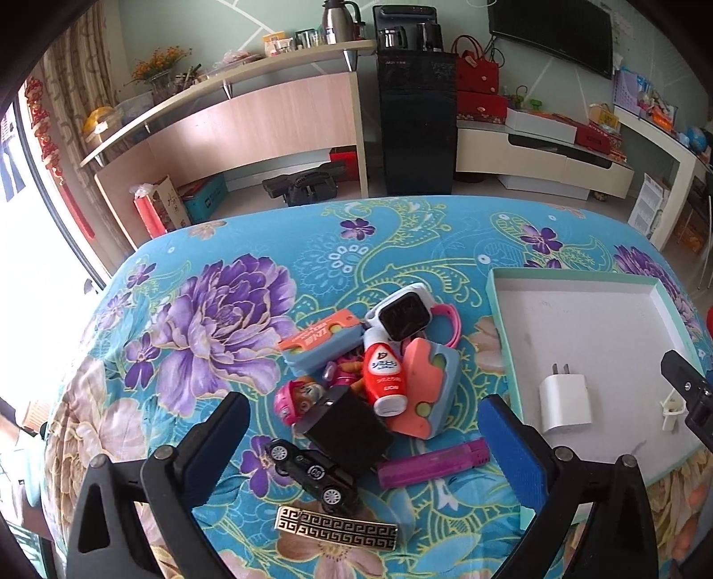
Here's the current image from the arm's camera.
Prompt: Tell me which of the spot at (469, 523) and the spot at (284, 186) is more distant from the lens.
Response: The spot at (284, 186)

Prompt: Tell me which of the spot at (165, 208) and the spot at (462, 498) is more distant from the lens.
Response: The spot at (165, 208)

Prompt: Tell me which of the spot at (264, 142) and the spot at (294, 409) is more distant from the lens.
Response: The spot at (264, 142)

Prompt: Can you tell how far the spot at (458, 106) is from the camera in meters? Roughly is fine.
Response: 0.98 m

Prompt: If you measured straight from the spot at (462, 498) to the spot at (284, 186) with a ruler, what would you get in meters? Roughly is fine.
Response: 1.25 m

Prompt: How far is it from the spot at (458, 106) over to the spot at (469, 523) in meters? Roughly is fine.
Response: 1.49 m

